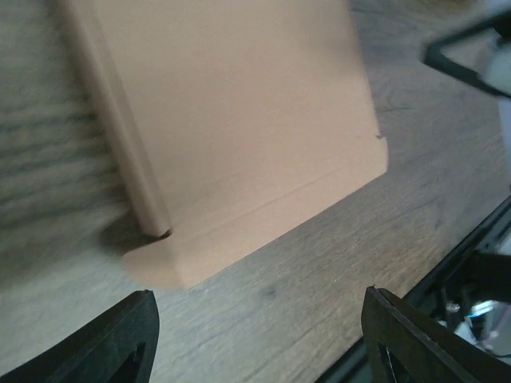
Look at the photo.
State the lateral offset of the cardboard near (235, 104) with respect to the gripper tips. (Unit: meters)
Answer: 0.014 m to the left
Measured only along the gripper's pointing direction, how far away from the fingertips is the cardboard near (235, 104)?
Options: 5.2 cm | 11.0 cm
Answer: 11.0 cm
